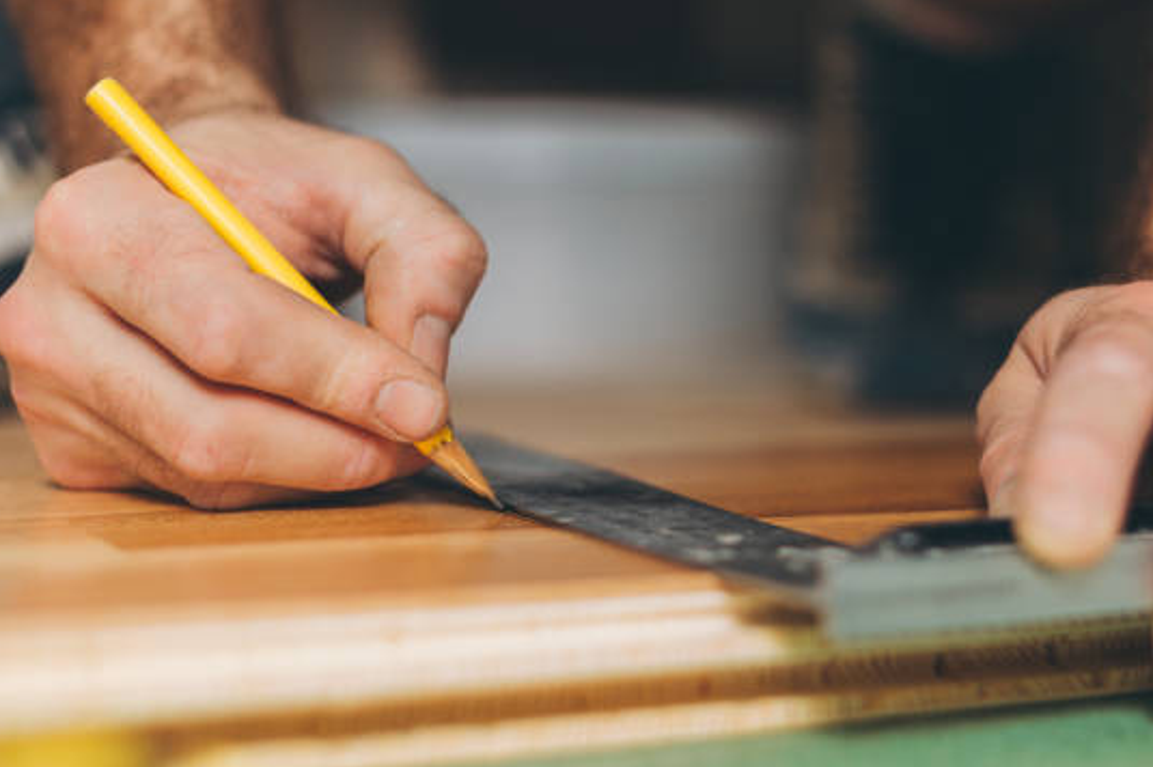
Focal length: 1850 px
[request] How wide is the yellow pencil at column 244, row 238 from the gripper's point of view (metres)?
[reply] 0.006 meters.
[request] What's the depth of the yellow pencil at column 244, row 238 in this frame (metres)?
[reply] 0.378 meters.
